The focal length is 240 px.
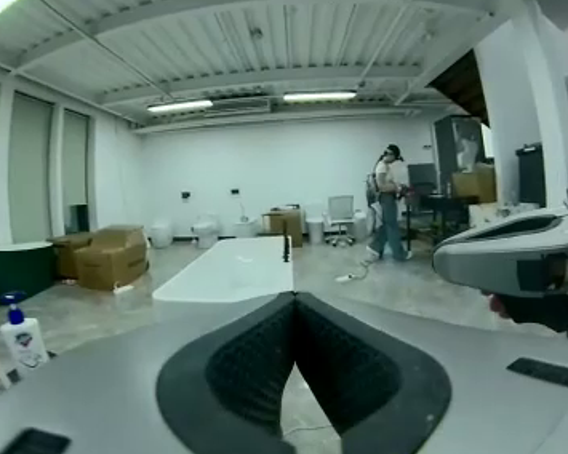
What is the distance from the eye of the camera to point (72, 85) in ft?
8.687

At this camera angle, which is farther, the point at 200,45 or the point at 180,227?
the point at 180,227

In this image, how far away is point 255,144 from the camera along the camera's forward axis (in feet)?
15.939

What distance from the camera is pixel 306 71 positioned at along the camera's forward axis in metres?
3.116

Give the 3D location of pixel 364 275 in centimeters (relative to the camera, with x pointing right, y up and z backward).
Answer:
(94.0, -59.9, -284.5)

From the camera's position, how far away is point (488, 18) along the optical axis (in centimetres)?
138.6

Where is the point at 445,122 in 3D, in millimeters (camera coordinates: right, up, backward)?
(2493, 1512, -3047)

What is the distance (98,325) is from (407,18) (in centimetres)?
435.0

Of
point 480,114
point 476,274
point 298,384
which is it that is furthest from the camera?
point 480,114

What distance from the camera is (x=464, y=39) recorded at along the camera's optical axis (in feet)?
5.990

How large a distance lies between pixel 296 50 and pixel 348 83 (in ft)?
4.647

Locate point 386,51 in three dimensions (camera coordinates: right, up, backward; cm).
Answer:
(144.7, 238.6, -264.8)

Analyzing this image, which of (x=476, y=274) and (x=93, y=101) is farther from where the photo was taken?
(x=93, y=101)

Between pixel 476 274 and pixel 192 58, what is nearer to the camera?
pixel 476 274

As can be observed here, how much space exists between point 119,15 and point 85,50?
0.954 m

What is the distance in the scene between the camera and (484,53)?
6.294ft

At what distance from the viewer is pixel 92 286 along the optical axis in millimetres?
2535

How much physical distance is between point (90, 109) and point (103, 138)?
0.598 metres

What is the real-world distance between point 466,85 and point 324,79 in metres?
2.351

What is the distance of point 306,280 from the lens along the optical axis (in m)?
2.861

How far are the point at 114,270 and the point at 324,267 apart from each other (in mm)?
2570

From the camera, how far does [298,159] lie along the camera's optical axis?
4873mm

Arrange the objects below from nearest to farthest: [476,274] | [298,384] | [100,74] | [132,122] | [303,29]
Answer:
1. [476,274]
2. [298,384]
3. [303,29]
4. [100,74]
5. [132,122]
